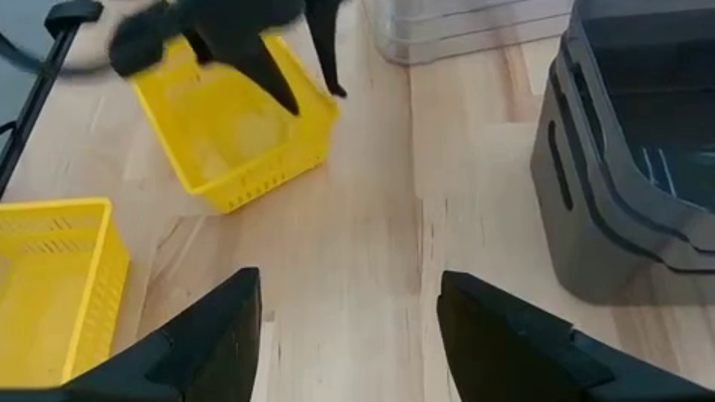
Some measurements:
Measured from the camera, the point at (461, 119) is 38.1 centimetres away.
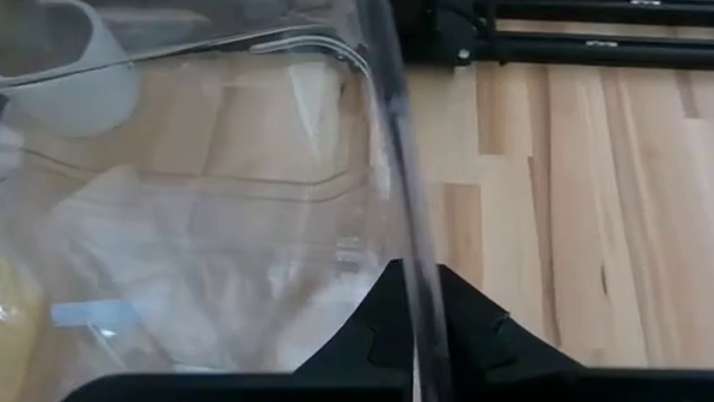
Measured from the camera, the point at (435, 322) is 8.2 centimetres away.
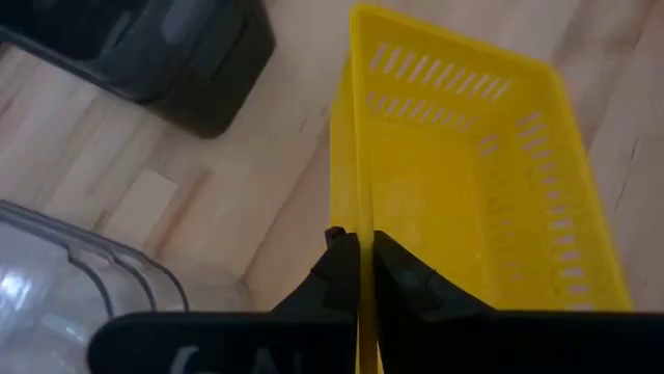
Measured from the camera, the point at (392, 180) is 19.3 centimetres away.
